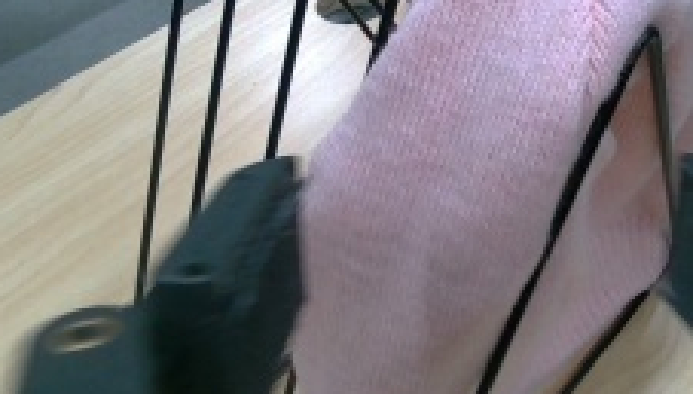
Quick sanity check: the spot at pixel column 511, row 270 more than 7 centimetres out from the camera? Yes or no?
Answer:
yes
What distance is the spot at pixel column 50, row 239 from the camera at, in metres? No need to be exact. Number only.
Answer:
0.35
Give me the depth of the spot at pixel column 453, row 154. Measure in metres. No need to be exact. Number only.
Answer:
0.13
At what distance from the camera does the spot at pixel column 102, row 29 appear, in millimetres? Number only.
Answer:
1521
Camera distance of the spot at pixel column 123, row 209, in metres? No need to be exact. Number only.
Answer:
0.36
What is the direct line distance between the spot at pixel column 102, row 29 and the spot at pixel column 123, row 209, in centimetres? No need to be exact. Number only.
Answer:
130
